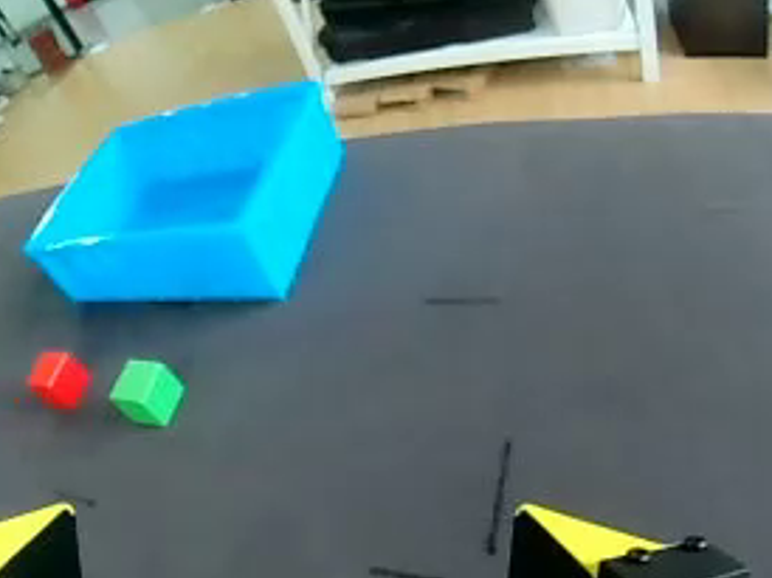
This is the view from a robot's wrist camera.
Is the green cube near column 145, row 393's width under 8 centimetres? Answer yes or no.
yes
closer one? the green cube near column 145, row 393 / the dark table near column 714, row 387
That's the dark table.
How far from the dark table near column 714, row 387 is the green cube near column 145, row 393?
Close to 32.2 centimetres.
